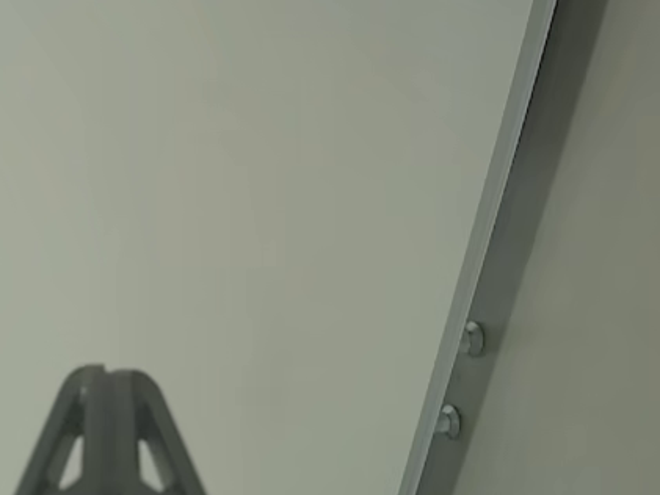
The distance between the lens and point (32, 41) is 56.3 cm.
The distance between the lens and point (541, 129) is 81.9 cm.
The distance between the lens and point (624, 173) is 72.1 cm.
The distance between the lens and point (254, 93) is 64.3 cm.
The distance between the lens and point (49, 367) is 66.3 cm.
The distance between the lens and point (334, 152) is 68.8 cm.
